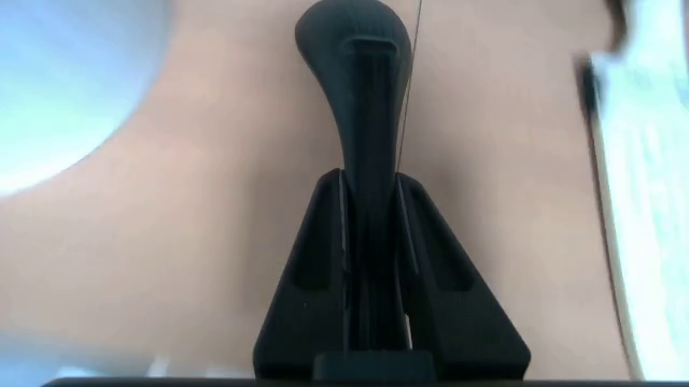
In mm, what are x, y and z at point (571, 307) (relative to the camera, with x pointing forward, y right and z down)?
(151, 99, 50)

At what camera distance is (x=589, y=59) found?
7.37 inches

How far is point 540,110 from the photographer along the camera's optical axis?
17.9 centimetres

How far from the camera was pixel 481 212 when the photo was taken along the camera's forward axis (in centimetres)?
16.4

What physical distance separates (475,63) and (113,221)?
0.20 m

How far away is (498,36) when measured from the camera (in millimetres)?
194

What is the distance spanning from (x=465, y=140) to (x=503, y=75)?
45 millimetres

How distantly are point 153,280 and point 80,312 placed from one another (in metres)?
0.03

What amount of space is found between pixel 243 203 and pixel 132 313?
6.8cm

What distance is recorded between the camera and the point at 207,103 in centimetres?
18.0

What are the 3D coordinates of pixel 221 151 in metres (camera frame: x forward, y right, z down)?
(0.173, -0.059, -0.021)

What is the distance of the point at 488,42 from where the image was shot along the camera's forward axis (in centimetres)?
19.3

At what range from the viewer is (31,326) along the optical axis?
15.5cm

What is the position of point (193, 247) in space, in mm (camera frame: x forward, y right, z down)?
(162, -68, 25)

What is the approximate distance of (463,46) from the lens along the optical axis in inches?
7.56

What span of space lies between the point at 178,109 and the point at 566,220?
195 mm

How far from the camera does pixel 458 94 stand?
7.19 inches

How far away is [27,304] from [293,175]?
0.13m
